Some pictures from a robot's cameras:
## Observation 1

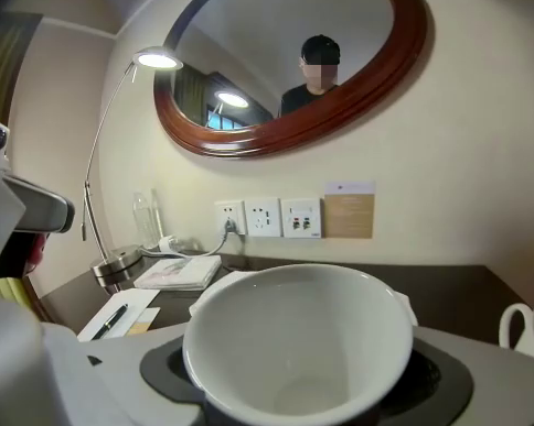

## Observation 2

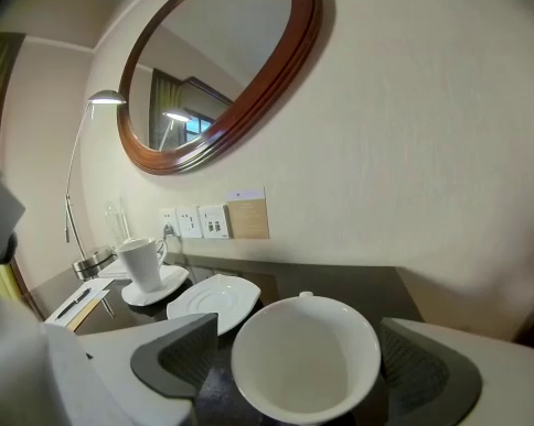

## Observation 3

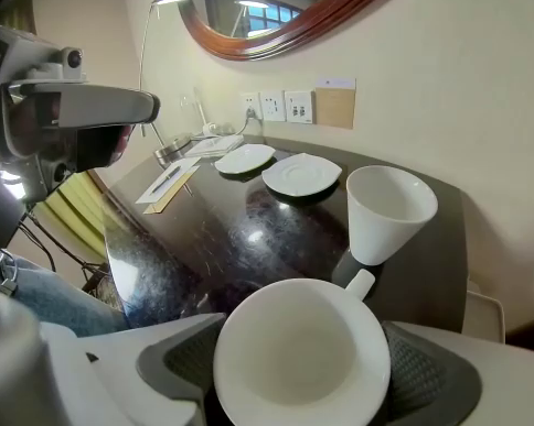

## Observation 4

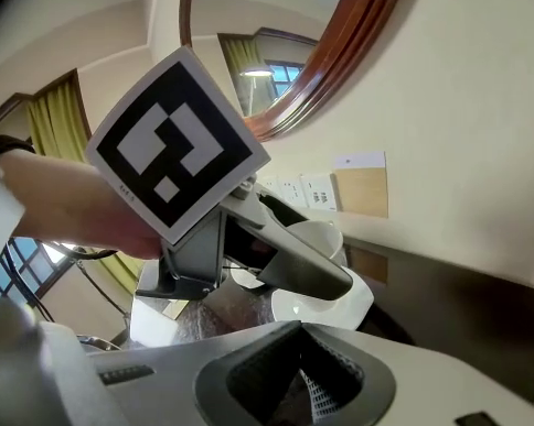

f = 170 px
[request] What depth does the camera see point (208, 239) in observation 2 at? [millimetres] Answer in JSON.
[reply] {"answer_mm": 468}
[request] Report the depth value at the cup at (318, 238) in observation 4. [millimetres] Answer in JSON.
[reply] {"answer_mm": 172}
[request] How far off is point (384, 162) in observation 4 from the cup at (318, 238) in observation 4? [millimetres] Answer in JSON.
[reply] {"answer_mm": 174}
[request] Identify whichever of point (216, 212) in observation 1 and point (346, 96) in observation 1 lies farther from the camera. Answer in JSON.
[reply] {"answer": "point (216, 212) in observation 1"}
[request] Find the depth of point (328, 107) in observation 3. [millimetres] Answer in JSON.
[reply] {"answer_mm": 371}
